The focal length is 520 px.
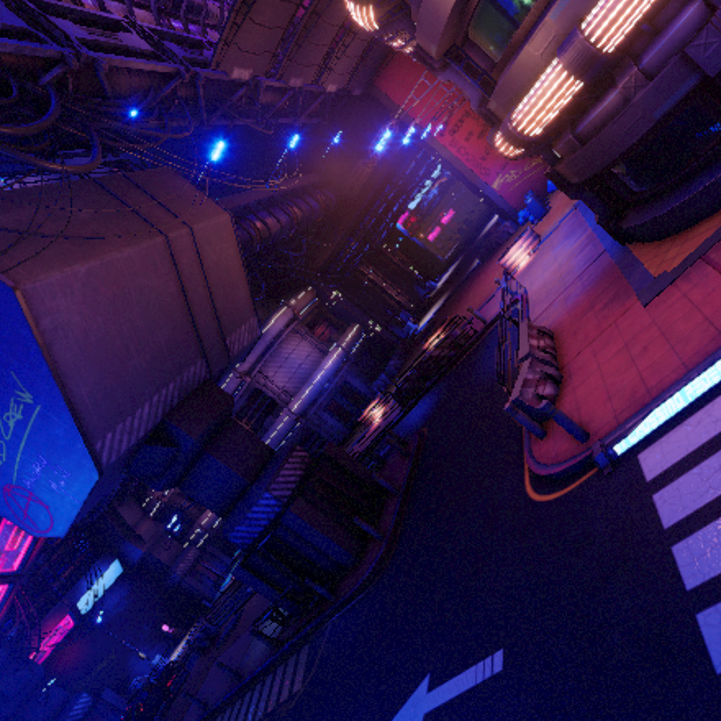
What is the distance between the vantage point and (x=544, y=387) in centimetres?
1167

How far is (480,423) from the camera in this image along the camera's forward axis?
15.5m

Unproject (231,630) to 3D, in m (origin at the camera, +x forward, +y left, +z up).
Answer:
(25.59, 6.34, -13.42)

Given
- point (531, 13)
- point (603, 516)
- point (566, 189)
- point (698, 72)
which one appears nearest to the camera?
point (603, 516)

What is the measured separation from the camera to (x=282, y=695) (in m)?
14.3

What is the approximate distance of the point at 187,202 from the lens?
19.5m

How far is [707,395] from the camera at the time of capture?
761 centimetres

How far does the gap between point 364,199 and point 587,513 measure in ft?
108

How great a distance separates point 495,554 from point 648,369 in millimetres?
4446

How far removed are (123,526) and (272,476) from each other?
98.5 ft

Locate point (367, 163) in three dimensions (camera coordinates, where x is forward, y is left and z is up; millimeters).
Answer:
(36924, -621, 13372)

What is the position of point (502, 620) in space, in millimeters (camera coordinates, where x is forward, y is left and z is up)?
(8156, -2323, -4251)

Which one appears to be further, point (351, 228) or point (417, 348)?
point (351, 228)

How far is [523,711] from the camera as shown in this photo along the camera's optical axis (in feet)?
21.2

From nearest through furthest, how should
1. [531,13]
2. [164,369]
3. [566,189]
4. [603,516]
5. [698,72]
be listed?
[603,516]
[698,72]
[531,13]
[566,189]
[164,369]

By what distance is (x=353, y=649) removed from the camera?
1236 cm

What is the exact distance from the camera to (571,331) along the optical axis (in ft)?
44.9

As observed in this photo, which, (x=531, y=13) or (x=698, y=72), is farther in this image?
(x=531, y=13)

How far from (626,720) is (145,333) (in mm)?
14743

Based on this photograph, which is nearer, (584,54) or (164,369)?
(584,54)

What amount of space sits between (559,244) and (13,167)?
2230 inches

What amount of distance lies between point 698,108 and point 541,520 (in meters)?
8.95

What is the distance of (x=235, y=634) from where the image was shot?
24457 millimetres
